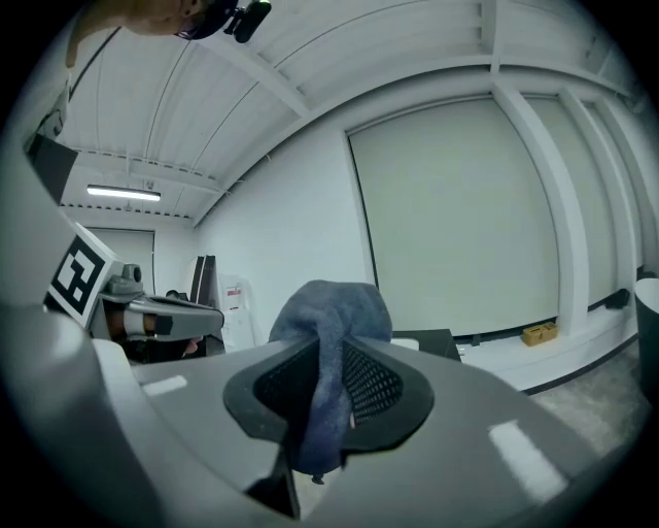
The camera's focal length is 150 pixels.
What's the camera depth reading for point x=317, y=307? A rough figure will do.
Answer: 0.1m
Is the camera closer to point x=371, y=189 than to point x=449, y=283? Return a boolean.
Answer: false
Depth check: is point x=244, y=299 in front of point x=299, y=149 from the camera's point of view? Return a boolean.
Answer: false
